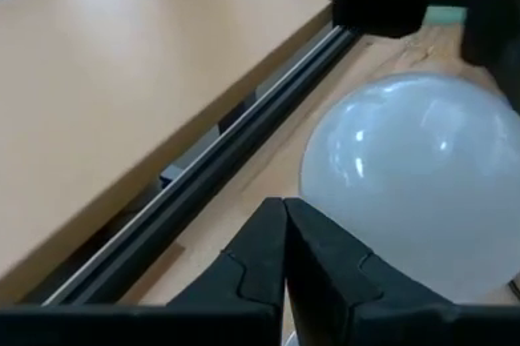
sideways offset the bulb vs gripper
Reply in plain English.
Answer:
Close to 3.0 centimetres to the right.
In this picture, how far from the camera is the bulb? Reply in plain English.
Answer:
Looks like 9.5 centimetres.
